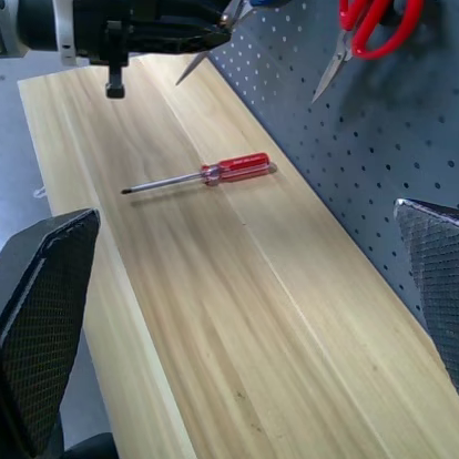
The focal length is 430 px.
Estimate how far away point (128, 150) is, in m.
0.552
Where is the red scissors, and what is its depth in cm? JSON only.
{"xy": [359, 16], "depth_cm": 32.5}
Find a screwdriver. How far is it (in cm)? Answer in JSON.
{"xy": [243, 167], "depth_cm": 53.5}
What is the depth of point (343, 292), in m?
0.430
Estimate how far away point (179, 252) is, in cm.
45.1
